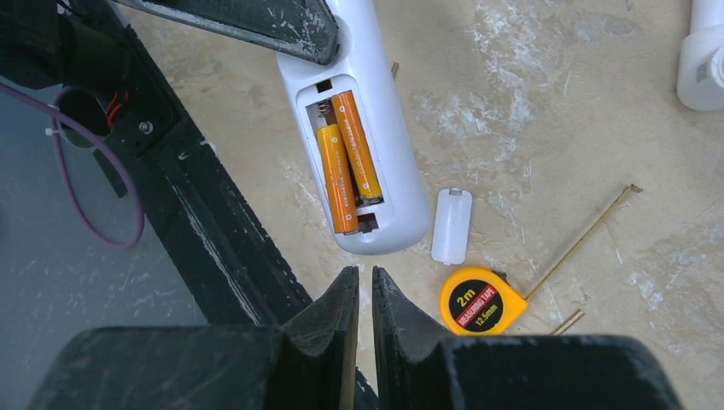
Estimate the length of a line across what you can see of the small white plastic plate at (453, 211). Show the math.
Physical size ≈ 6.3 cm
Edge pixels: (447, 264), (456, 188)
Size in pixels = √((456 − 447)² + (264 − 188)²) = 77 px
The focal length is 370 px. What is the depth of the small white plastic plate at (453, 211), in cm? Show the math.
Depth = focal length × physical size ÷ size in pixels = 370 × 6.3 ÷ 77 = 30.3 cm
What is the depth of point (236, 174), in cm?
36.3
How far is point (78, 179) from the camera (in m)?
0.424
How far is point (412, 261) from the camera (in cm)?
31.6
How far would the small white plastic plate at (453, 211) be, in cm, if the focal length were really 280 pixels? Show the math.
Depth = focal length × physical size ÷ size in pixels = 280 × 6.3 ÷ 77 = 22.9 cm
